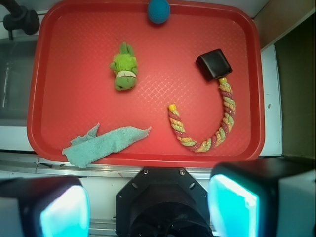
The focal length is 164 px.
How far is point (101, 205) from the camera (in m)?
0.28
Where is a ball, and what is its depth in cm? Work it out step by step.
Pixel: (158, 11)
Edge pixels: (147, 12), (170, 12)
Size in the image = 170 - 147 = 23 px
Actual size ≈ 4.0 cm
Distance from the camera = focal length × actual size / size in the image = 164 × 4.0 / 23 = 28.5 cm
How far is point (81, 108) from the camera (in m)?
0.28
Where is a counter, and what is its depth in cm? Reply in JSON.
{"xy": [270, 99], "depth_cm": 30.0}
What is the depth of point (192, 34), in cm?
30.0
